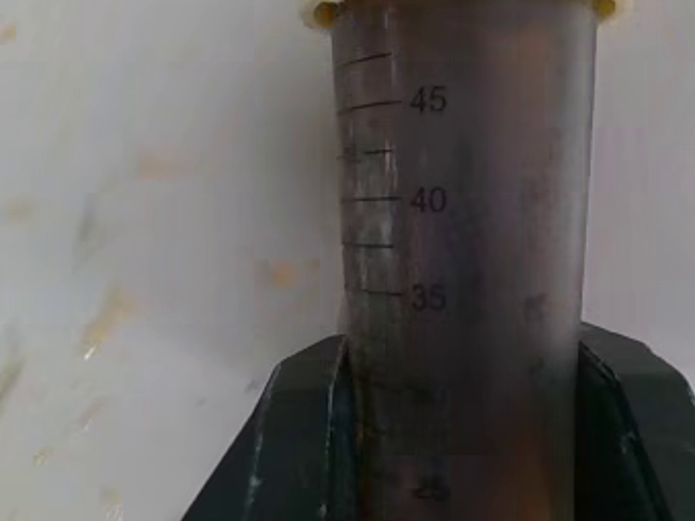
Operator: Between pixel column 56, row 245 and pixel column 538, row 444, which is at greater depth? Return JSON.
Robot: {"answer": "pixel column 56, row 245"}
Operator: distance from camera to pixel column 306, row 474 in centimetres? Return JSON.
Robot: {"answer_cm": 6.8}
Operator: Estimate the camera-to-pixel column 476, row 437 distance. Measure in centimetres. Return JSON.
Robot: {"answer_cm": 7.8}
